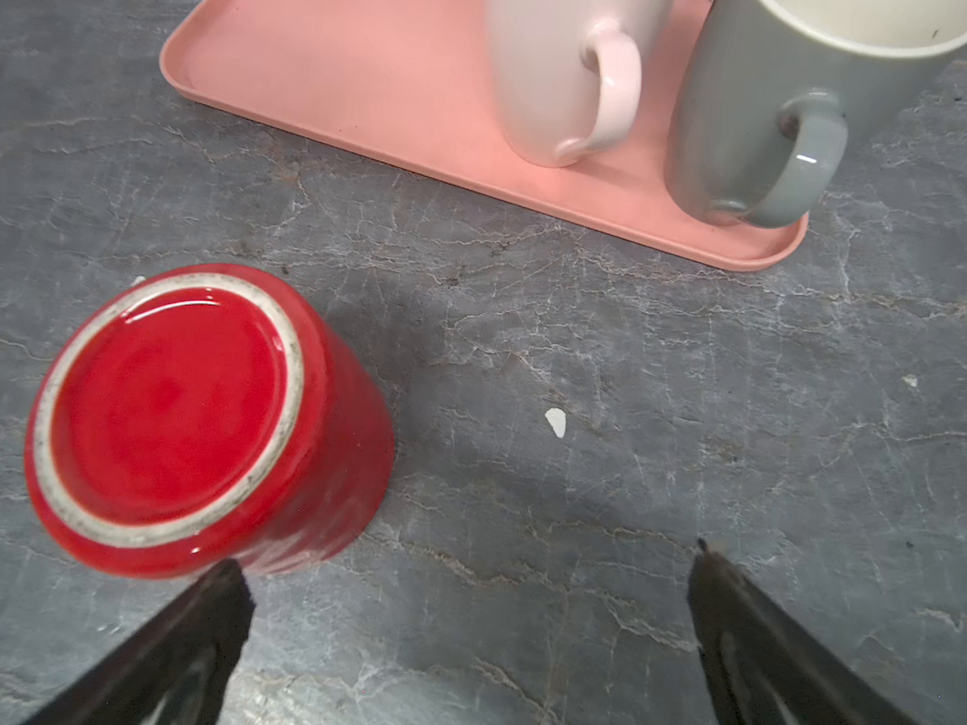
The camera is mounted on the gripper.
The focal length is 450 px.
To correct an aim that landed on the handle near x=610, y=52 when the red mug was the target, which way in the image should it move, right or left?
left
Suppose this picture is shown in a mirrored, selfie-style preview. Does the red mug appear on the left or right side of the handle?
right
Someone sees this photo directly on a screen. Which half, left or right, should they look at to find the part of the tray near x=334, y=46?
left
